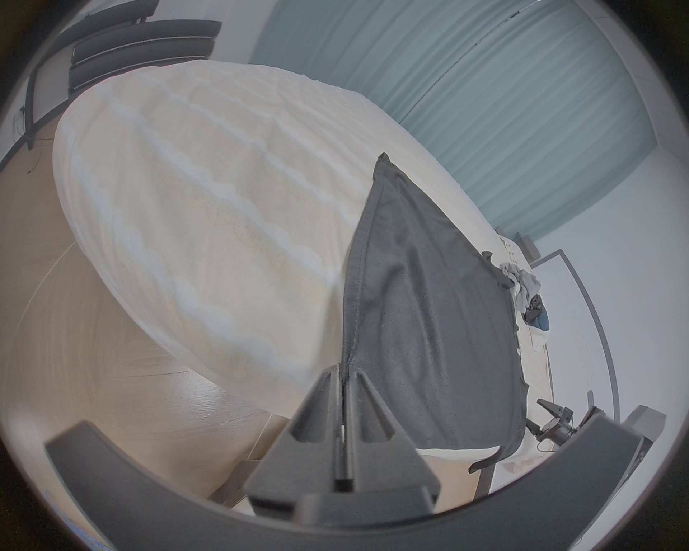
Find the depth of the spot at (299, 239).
14.7 cm
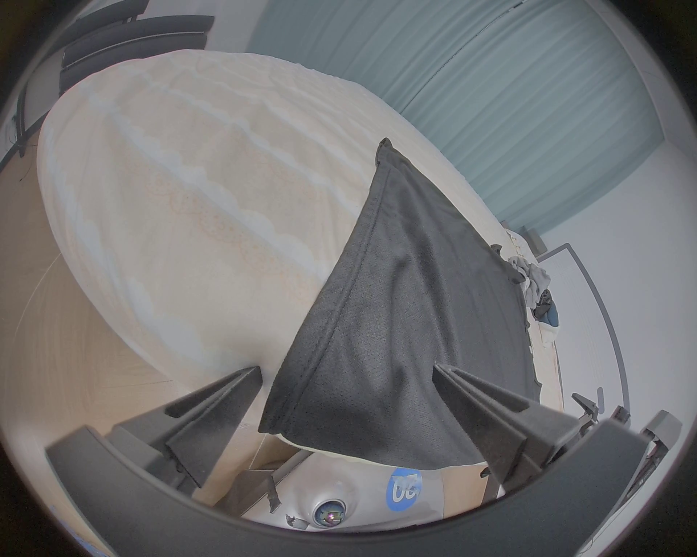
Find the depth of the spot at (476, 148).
109.9 cm
